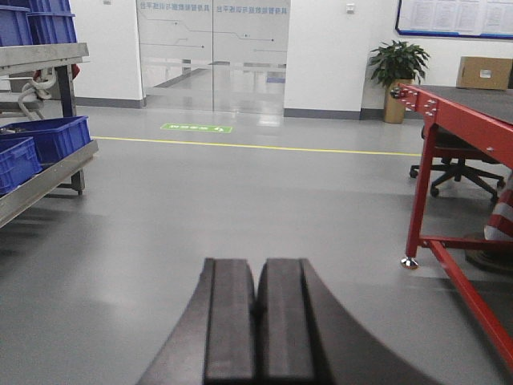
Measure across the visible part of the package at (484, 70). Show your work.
True span ≈ 15.6 cm
Opposite edges: (483, 88), (485, 57)
Apparent span = √((485 − 483)² + (88 − 57)²) = 31 px
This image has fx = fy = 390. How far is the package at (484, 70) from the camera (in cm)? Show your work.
Distance from the camera = focal length × true span / apparent span = 390 × 15.6 / 31 = 196.3 cm
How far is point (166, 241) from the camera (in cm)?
201.8
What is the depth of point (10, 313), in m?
1.485
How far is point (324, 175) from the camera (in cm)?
307.3
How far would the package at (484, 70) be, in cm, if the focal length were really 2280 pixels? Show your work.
Distance from the camera = focal length × true span / apparent span = 2280 × 15.6 / 31 = 1147.4 cm
